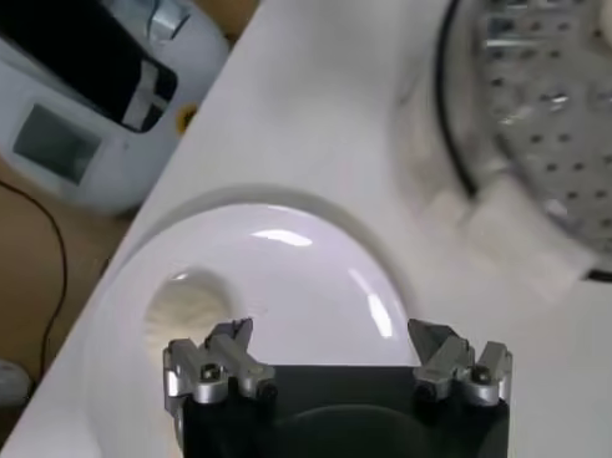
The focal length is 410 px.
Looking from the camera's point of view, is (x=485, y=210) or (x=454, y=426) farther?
(x=485, y=210)

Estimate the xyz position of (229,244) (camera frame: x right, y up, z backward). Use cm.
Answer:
(-7.7, -1.6, -41.5)

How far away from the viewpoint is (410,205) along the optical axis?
453mm

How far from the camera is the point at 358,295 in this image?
16.62 inches

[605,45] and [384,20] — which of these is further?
[384,20]

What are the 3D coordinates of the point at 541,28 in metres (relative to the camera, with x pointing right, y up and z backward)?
(0.191, 0.163, -0.326)

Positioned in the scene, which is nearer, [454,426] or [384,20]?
[454,426]

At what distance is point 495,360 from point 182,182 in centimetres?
35.5

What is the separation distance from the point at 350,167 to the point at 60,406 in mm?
380

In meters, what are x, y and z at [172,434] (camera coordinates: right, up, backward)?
(-0.131, -0.203, -0.401)

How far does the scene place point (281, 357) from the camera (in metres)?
0.419

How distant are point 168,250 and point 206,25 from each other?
2.613 feet

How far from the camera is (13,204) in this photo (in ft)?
3.701

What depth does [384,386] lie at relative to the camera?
0.155 metres

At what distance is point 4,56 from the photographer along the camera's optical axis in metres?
0.922

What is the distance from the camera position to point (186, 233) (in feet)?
1.322

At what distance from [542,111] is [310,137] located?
8.84 inches

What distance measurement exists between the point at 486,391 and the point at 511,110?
9.92 inches

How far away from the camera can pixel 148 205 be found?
42.5cm

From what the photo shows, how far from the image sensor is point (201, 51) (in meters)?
0.964

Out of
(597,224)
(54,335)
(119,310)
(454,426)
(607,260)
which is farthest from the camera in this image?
(54,335)

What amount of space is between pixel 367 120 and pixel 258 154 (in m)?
0.128

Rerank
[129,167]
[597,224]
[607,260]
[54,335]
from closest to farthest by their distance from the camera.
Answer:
1. [607,260]
2. [597,224]
3. [129,167]
4. [54,335]
